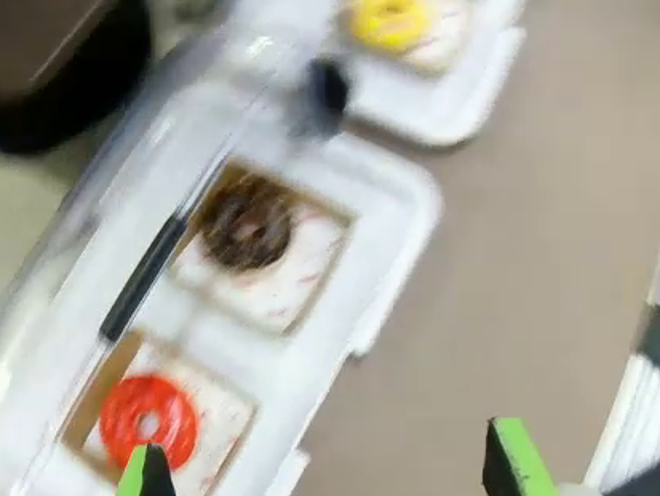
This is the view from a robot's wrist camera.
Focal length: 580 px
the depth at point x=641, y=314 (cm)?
About 53.9 cm.
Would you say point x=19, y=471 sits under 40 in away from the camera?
Yep.
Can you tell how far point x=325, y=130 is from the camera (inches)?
I'd say 21.8 in.
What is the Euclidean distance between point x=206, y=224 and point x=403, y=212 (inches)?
Roughly 7.5 in.
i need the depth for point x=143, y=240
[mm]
Around 559 mm.
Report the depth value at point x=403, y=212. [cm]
55.9 cm or so.
